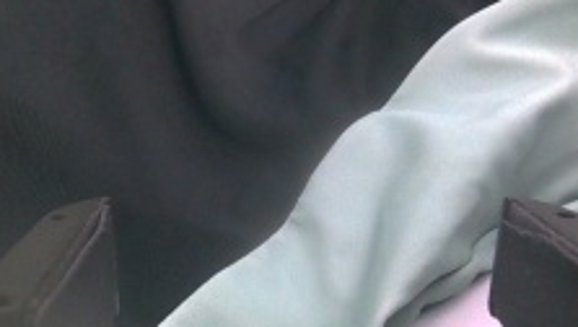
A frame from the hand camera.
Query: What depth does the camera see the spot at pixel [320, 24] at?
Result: Roughly 184 mm
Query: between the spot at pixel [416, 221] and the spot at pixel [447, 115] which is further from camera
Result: The spot at pixel [447, 115]
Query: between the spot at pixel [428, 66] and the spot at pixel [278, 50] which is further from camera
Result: The spot at pixel [278, 50]
